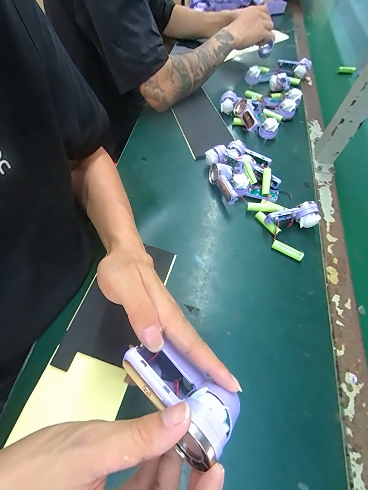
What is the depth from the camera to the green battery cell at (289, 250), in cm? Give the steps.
Edge pixels: (272, 243), (303, 258)
True size across the view ≈ 5.5 cm
Size in pixels = √((303 − 272)² + (258 − 243)²) = 34 px
Focal length ≈ 230 px
Distance from the camera = focal length × true size / size in pixels = 230 × 5.5 / 34 = 37.2 cm
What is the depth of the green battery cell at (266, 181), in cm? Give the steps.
Edge pixels: (267, 167), (265, 196)
True size across the view ≈ 5.3 cm
Size in pixels = √((267 − 265)² + (196 − 167)²) = 29 px
Distance from the camera = focal length × true size / size in pixels = 230 × 5.3 / 29 = 42.0 cm
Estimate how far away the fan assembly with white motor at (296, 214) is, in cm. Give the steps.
Edge pixels: (265, 222), (317, 205)
True size across the view ≈ 9.2 cm
Size in pixels = √((317 − 265)² + (222 − 205)²) = 55 px
Distance from the camera = focal length × true size / size in pixels = 230 × 9.2 / 55 = 38.5 cm
